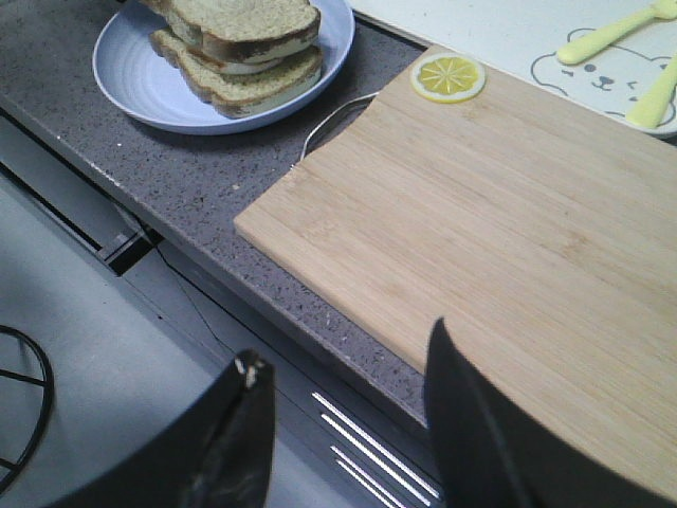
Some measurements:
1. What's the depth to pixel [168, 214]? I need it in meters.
~0.383 m.
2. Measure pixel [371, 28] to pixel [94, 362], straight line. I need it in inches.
~41.5 in.
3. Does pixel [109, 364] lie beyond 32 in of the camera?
Yes.
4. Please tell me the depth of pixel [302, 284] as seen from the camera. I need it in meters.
~0.340 m.
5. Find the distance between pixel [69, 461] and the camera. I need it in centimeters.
~110.8 cm.
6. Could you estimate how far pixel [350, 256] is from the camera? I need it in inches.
~13.1 in.
